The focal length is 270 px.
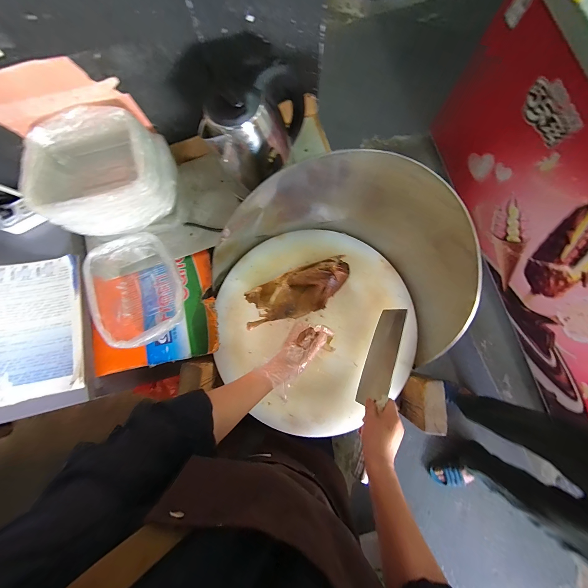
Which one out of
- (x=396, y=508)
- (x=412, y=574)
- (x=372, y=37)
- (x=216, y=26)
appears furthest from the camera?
(x=372, y=37)

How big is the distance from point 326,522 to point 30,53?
74.2cm

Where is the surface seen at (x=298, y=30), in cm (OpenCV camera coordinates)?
(0.8, -48.8, 49.2)

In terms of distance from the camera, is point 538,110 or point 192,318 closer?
point 192,318

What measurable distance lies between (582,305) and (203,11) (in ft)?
4.45

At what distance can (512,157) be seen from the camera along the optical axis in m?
1.07

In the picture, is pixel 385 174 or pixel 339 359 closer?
pixel 385 174

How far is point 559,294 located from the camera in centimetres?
101.3

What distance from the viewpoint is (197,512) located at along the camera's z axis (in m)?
0.22

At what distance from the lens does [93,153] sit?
53.1 cm

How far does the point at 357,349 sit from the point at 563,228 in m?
0.93

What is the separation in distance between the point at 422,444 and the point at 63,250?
1570mm

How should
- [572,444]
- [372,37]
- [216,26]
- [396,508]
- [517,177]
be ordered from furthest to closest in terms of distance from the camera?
[372,37]
[517,177]
[572,444]
[216,26]
[396,508]

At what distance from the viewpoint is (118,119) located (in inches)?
19.58

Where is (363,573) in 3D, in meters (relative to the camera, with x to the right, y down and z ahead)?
(0.061, 0.247, 0.235)

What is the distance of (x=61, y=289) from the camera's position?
593 millimetres

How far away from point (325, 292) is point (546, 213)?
995mm

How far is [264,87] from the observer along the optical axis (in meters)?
0.42

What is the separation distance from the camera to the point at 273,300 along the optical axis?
0.62 meters

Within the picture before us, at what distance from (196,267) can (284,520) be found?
0.53 m

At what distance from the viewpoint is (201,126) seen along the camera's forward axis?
43.4cm

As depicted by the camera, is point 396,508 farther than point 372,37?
No

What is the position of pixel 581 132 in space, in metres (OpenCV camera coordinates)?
(0.886, -0.497, 0.820)
